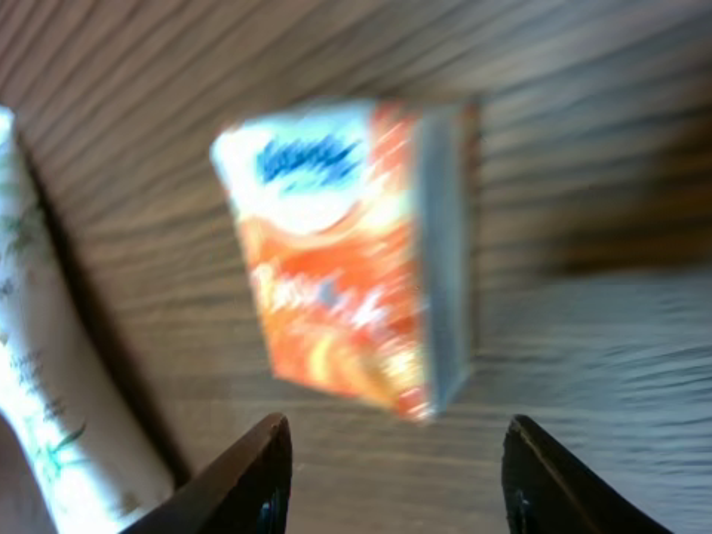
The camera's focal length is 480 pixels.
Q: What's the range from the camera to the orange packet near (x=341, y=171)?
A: 99 mm
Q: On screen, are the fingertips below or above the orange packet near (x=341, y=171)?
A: below
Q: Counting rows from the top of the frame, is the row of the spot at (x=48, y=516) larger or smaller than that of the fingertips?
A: larger
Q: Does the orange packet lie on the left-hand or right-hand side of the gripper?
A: left
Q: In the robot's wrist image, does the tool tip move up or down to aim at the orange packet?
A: up
